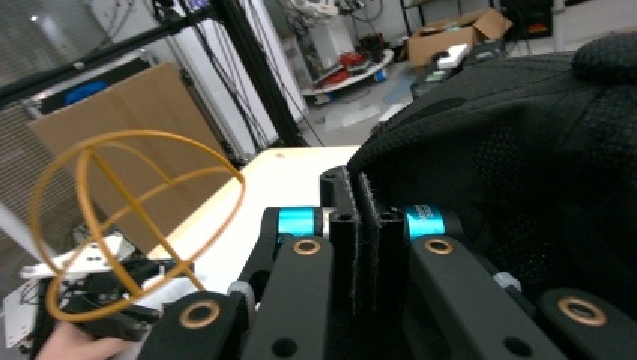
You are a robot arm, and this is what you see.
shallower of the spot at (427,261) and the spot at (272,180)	spot at (427,261)
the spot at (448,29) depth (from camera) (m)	2.4
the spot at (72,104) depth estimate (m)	1.5
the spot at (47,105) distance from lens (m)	1.6
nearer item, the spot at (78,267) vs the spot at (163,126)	spot at (78,267)
